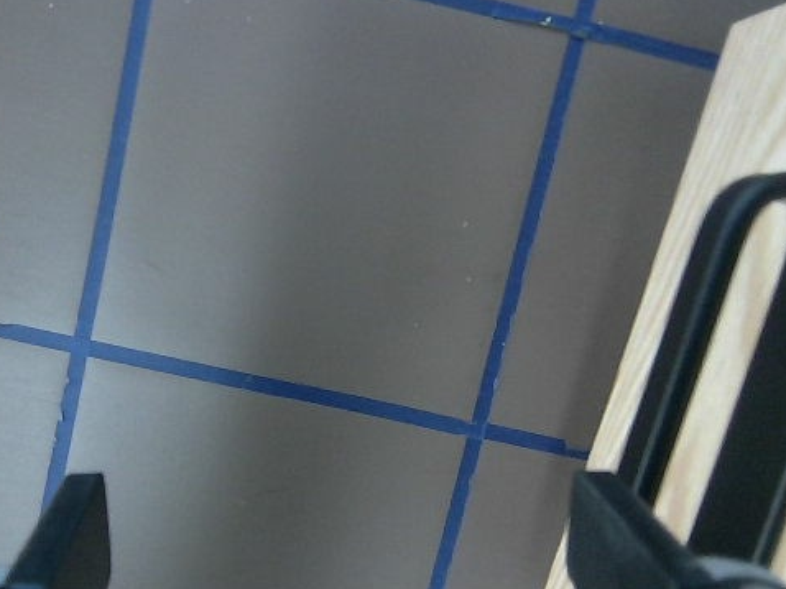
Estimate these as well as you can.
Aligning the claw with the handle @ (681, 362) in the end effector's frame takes nine centimetres right and two centimetres up.
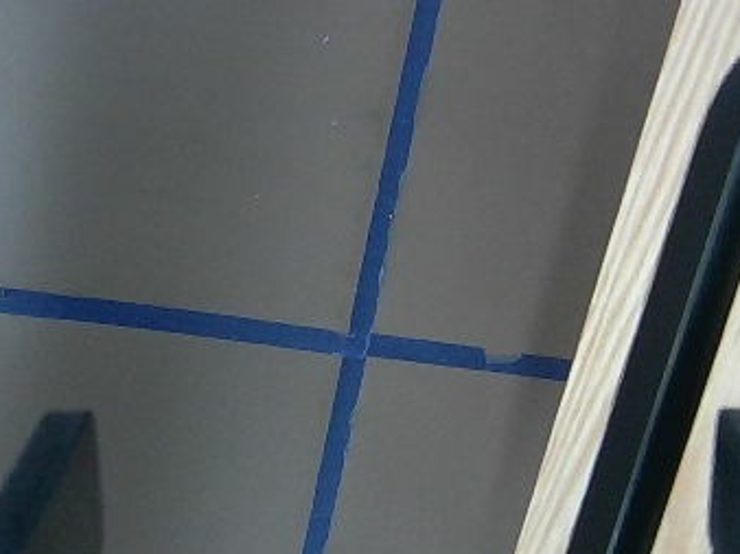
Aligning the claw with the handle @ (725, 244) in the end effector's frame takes four centimetres right and three centimetres up.
